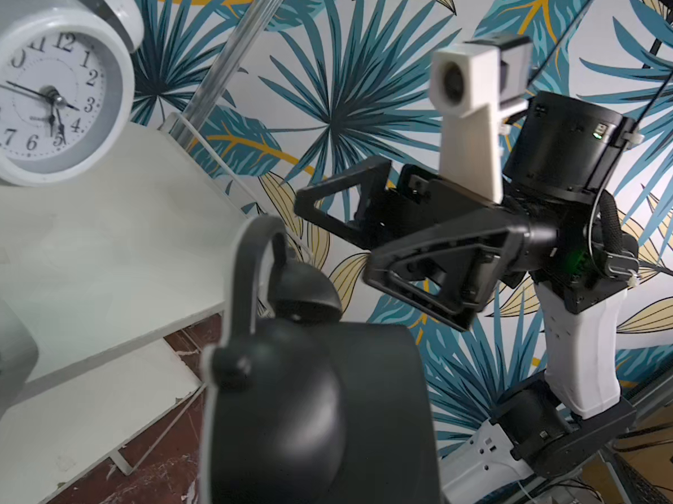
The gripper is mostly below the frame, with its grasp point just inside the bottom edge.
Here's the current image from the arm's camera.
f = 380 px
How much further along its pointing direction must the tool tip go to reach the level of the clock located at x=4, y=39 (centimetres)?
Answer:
9.6 centimetres.
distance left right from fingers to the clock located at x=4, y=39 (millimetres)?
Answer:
Left 118 millimetres.
